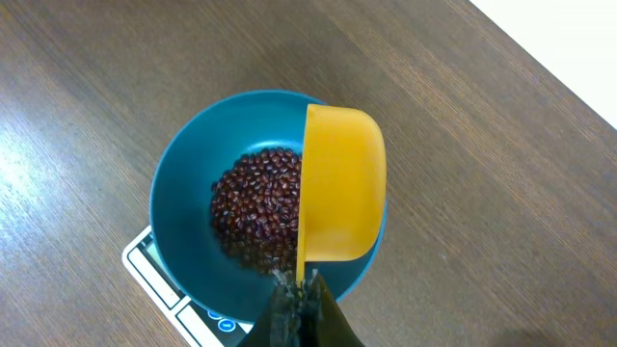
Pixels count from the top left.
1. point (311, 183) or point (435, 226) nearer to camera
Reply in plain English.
Looks like point (311, 183).
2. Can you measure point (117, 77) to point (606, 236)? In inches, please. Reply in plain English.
That's roughly 21.9in.
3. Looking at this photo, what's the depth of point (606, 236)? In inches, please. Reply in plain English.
That's 12.9in.
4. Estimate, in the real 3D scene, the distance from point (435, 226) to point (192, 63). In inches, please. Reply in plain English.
~12.6in
